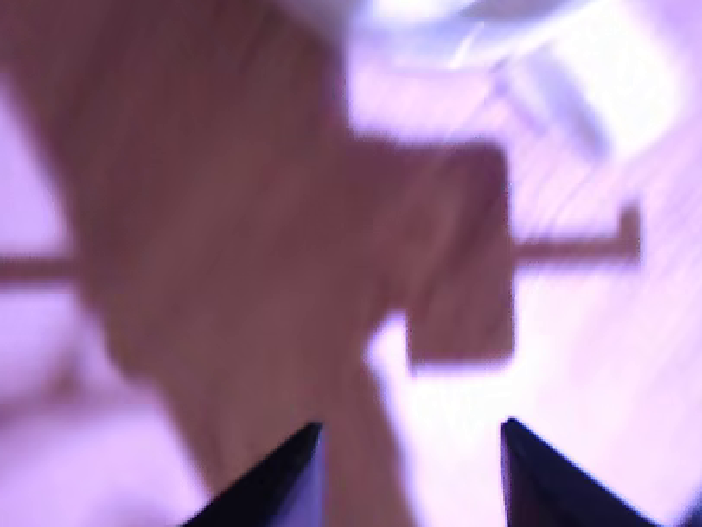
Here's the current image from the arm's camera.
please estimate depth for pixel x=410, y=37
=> Approx. 21.2 cm
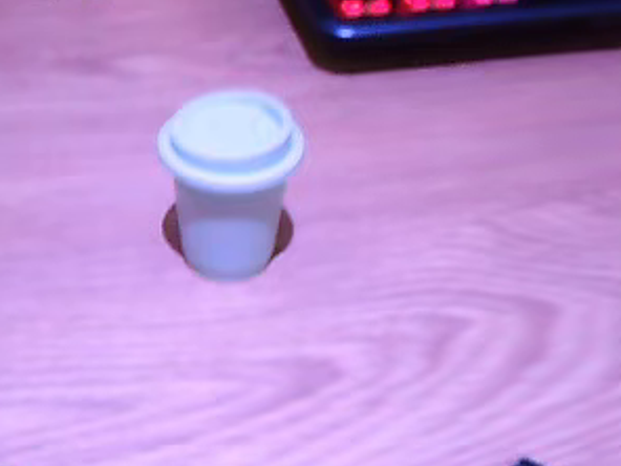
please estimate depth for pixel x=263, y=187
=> Approx. 22.9 cm
